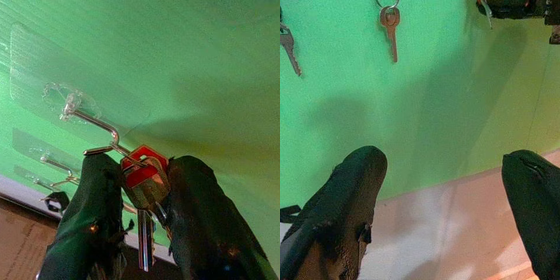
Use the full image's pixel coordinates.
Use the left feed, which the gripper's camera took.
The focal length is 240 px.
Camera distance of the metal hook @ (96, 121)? about 11.5 centimeters
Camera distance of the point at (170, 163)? about 10.1 centimeters
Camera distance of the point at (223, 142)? about 10.2 centimeters
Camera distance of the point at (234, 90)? about 7.7 centimeters
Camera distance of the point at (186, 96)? about 8.5 centimeters
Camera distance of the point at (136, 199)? about 10.7 centimeters
